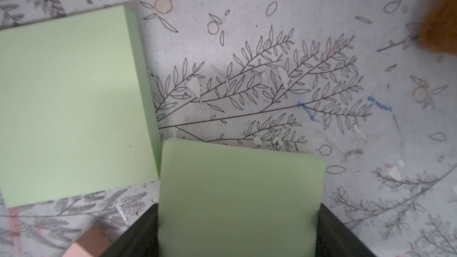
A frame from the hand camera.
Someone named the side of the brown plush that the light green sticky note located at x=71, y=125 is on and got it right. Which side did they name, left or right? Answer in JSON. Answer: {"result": "left"}
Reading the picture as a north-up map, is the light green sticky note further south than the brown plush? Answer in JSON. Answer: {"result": "yes"}
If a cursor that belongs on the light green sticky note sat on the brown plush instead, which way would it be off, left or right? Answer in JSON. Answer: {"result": "right"}
